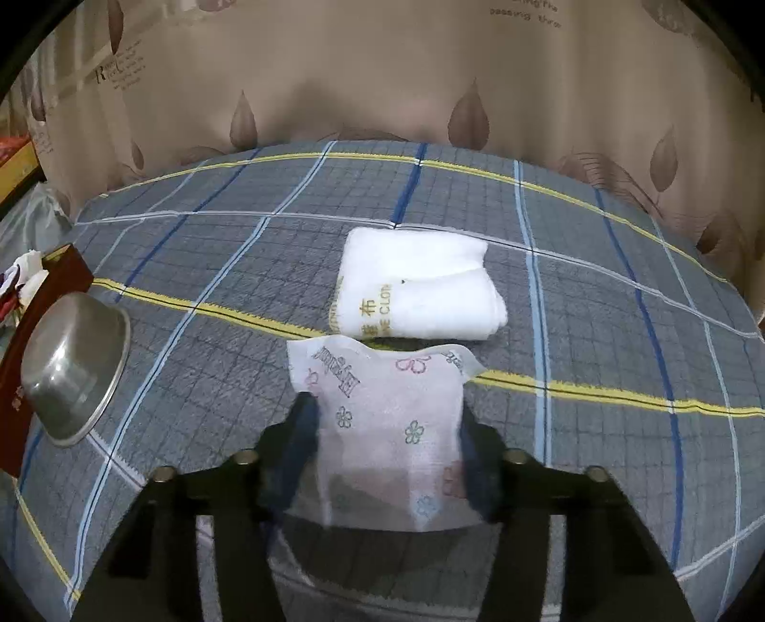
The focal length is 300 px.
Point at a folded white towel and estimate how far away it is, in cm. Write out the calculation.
Position in the image: (421, 287)
Edges: (336, 283), (494, 285)
Size in pixels = √((494 − 336)² + (285 − 283)²) = 158 px
True size ≈ 7.6 cm
Depth = focal length × true size / size in pixels = 300 × 7.6 / 158 = 14.4 cm
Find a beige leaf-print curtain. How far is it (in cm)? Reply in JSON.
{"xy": [383, 86], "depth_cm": 24.5}
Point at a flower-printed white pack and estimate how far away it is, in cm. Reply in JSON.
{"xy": [387, 431], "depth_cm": 10.5}
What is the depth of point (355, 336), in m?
0.135
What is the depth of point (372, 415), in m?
0.109
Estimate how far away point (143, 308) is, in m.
0.167
